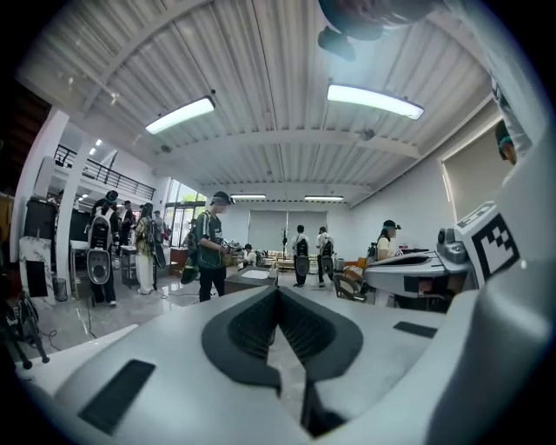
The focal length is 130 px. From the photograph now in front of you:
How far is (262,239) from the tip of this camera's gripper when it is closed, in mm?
5223

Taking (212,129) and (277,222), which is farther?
(277,222)

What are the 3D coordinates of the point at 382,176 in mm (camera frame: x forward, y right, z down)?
(2990, 2900, -1242)

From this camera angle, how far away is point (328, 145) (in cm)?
219.9

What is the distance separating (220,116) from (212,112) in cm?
12.9

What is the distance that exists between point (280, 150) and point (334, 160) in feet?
4.02

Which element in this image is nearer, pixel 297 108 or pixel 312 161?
pixel 297 108

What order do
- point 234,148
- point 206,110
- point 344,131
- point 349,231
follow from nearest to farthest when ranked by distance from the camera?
point 206,110 → point 344,131 → point 234,148 → point 349,231

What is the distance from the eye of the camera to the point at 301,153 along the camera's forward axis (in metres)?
2.52

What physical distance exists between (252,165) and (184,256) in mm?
3069

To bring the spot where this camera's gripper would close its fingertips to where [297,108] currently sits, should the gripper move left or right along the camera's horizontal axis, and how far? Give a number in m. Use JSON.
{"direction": "right", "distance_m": 0.258}

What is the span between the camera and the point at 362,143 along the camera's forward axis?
1770 mm

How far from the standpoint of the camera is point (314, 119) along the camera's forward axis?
164.5 cm

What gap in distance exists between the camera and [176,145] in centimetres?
208.0

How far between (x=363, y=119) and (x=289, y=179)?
2473 mm

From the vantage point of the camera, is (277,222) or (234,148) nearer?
(234,148)

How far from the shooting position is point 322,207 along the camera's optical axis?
506.2 centimetres

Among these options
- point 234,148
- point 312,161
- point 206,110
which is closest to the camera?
point 206,110

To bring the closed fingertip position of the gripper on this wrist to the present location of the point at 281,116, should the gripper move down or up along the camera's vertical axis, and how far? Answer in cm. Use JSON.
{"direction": "up", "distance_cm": 159.7}

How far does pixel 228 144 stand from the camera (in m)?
2.02

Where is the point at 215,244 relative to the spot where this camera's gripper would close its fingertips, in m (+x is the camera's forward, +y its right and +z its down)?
(1.339, -0.740, 0.220)

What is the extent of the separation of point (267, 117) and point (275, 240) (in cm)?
424.8

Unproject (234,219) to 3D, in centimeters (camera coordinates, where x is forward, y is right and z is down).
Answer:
(526.7, -182.0, -8.3)

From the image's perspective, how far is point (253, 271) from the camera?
1643 millimetres

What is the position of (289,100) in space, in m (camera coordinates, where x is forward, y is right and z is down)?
(1.355, 0.150, -1.585)

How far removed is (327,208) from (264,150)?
352.4cm

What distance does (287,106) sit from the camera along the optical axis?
1455 mm
